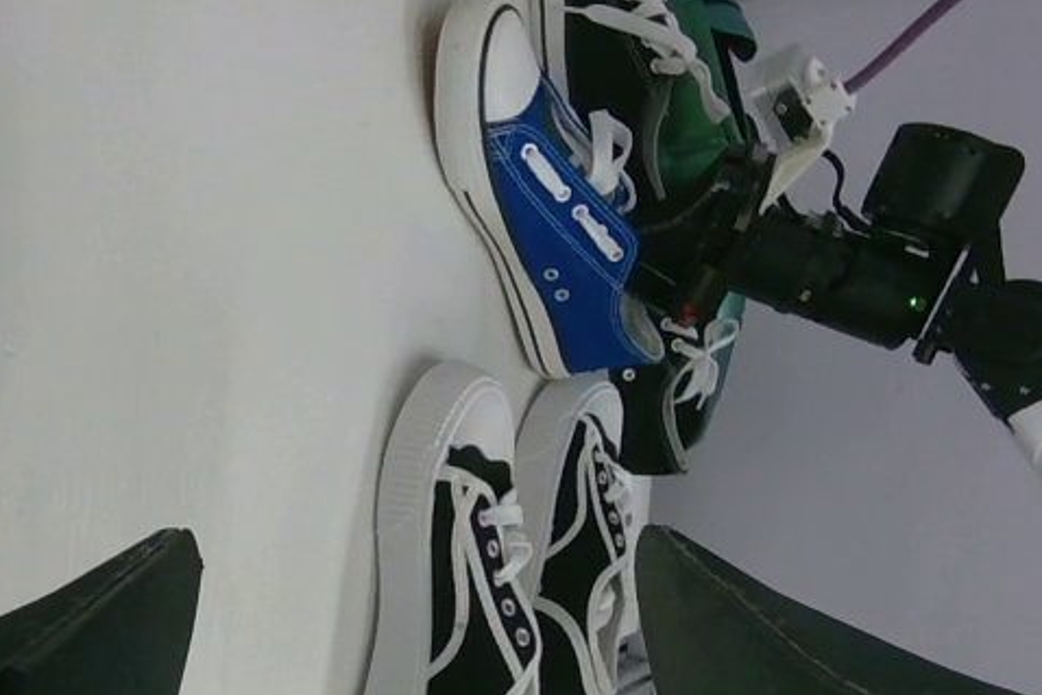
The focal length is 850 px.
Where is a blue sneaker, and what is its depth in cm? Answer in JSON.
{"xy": [543, 186], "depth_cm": 47.6}
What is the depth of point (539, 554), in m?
0.54
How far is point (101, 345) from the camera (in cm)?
29.4
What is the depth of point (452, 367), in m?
0.46
